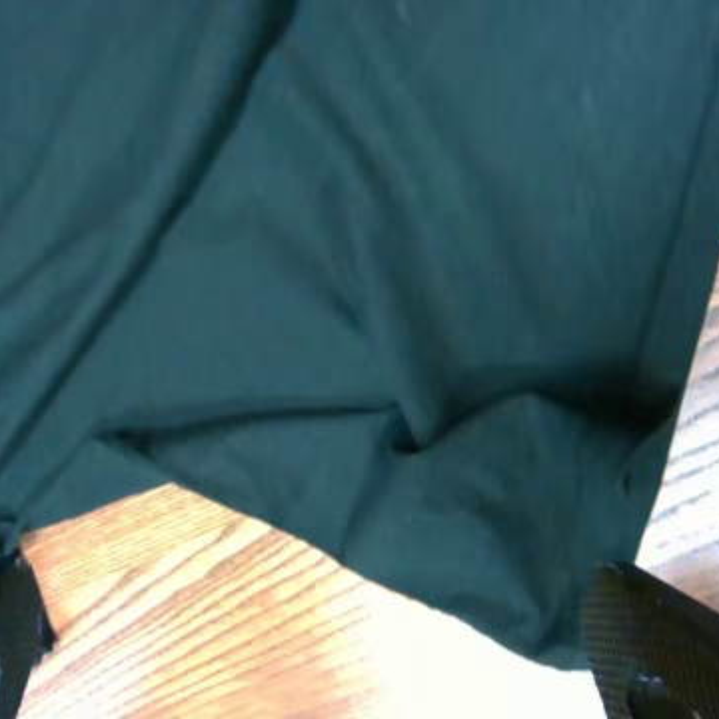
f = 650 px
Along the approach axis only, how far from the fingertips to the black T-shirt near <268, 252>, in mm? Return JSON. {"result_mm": 206}
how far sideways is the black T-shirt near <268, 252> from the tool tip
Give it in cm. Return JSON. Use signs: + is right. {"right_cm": -1.9}
